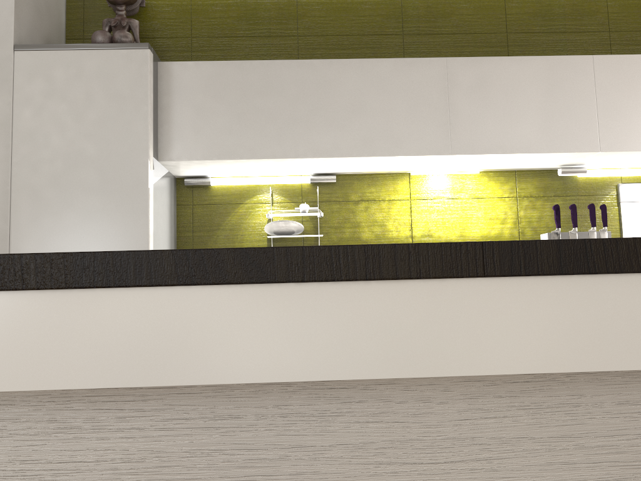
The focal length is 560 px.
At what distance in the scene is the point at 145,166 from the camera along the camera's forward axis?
7.16 feet

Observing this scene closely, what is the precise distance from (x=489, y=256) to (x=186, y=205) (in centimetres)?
204

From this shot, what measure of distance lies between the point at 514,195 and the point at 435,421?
6.30ft

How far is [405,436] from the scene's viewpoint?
996 millimetres

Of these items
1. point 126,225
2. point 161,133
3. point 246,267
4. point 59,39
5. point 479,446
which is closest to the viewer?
point 246,267

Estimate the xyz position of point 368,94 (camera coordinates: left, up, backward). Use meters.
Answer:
(-0.20, 0.62, -2.37)

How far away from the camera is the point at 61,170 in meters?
2.17

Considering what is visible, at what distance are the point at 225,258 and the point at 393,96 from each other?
1.75 meters

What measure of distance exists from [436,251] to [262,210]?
1893mm

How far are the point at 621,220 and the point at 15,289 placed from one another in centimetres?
268

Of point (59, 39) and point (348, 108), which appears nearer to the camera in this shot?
point (348, 108)

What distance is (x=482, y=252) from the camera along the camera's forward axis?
32.3 inches

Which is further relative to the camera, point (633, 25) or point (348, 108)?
point (633, 25)

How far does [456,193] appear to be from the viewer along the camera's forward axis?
268cm

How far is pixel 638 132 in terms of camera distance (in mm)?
2393

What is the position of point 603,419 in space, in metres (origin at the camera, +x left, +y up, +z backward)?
(-0.51, -0.32, -1.01)

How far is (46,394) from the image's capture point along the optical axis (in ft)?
3.23

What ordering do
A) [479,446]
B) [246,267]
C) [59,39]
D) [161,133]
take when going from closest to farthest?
[246,267] < [479,446] < [161,133] < [59,39]

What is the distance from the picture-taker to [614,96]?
2.41 metres

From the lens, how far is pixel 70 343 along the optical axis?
794mm

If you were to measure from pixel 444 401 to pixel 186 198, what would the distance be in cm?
192

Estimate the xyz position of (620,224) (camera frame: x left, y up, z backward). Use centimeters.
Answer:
(-145, 8, -269)

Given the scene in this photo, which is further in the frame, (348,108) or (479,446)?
(348,108)
